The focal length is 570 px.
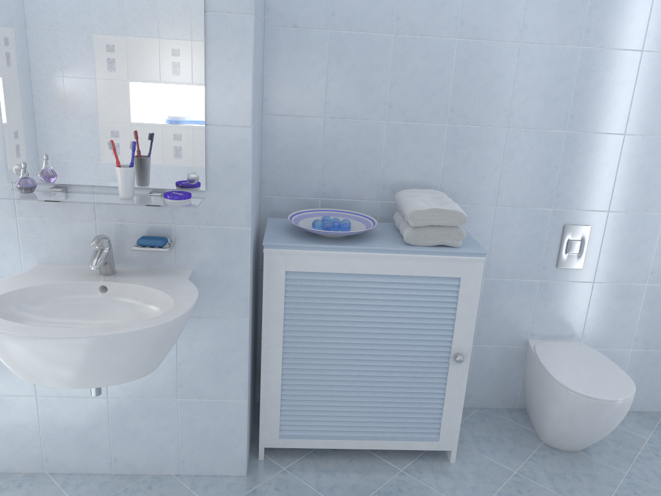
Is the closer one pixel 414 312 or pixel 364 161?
pixel 414 312

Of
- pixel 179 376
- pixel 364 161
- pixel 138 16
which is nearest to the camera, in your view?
pixel 138 16

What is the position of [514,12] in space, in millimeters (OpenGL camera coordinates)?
(720, 919, -2237)

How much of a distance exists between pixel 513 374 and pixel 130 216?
6.19 ft

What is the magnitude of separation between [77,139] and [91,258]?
380 mm

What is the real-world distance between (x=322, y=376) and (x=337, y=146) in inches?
36.6

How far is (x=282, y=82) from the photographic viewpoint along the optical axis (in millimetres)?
2271

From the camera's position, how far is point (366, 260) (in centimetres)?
208

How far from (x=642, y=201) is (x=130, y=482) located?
2401 mm

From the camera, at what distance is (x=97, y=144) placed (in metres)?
1.81

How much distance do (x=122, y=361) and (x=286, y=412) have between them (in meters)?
0.88

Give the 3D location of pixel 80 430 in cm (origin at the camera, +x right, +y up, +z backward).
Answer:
(-93, -68, -213)

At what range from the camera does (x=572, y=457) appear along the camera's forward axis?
245 cm

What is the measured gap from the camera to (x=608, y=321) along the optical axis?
267cm

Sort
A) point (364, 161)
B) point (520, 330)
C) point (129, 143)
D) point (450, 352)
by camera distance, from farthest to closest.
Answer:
point (520, 330)
point (364, 161)
point (450, 352)
point (129, 143)

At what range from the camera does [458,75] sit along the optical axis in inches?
90.5

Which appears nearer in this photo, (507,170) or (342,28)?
(342,28)

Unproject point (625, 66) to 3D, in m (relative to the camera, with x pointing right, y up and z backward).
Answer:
(1.20, 0.74, -2.32)

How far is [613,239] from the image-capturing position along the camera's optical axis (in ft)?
8.36

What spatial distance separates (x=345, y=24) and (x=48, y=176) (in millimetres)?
1215

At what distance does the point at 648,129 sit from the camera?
2.40 meters

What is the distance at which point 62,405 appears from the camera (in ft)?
6.85

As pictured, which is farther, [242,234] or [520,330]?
[520,330]
